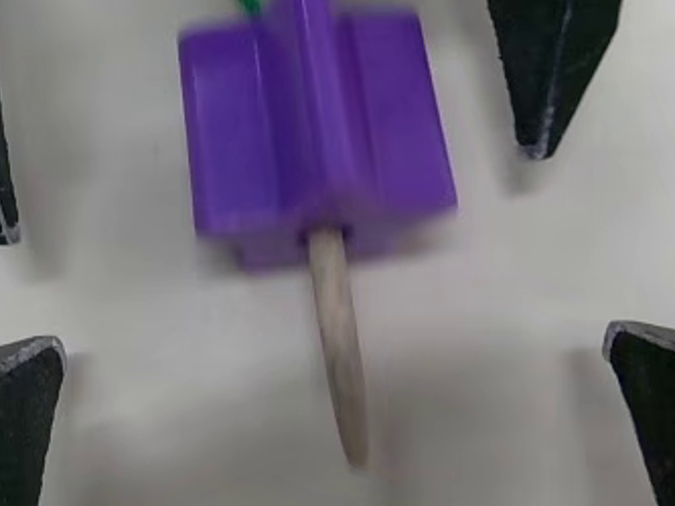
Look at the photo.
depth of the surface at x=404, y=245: 11.7 cm
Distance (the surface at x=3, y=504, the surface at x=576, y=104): 8.3 cm
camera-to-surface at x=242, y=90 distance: 10.6 cm
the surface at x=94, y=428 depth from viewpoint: 10.5 cm
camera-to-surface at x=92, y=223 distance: 11.4 cm
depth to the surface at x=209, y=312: 11.2 cm
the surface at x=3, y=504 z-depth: 7.7 cm
